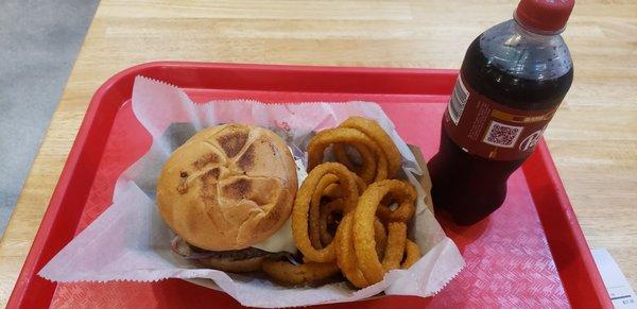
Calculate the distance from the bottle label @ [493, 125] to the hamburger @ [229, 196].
~20.0 centimeters
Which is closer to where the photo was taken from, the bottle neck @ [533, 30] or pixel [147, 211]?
the bottle neck @ [533, 30]
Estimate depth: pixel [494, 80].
~51.9 centimeters
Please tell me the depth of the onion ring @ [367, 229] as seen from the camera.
~54.3 centimeters
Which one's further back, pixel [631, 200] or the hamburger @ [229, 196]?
pixel [631, 200]
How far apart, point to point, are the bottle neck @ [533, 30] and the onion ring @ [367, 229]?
~18.4 centimeters
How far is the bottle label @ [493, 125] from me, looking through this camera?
~53.3 centimeters
